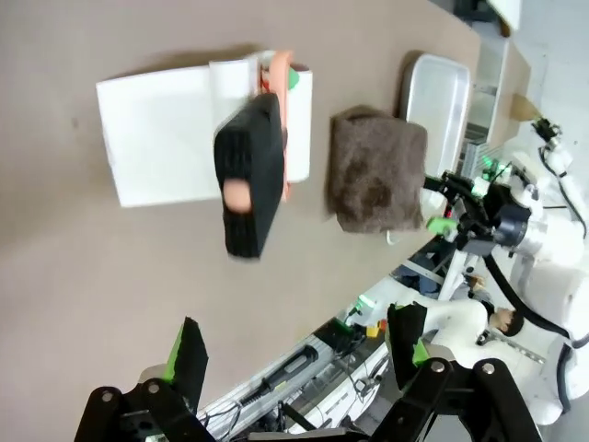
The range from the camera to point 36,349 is 21.8 centimetres.
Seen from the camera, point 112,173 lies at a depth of 22.6 centimetres.
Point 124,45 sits 18.7 centimetres from the camera.
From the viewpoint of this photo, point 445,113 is 65.5 centimetres away.
